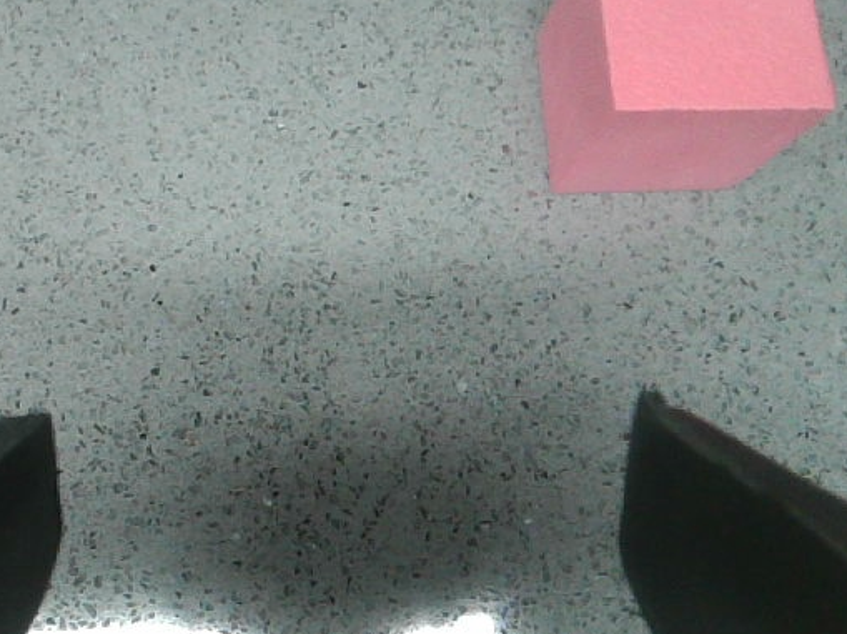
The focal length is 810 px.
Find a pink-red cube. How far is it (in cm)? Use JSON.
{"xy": [686, 62], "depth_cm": 21.9}
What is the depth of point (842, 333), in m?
0.258
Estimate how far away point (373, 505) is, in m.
0.240
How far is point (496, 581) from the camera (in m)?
0.235
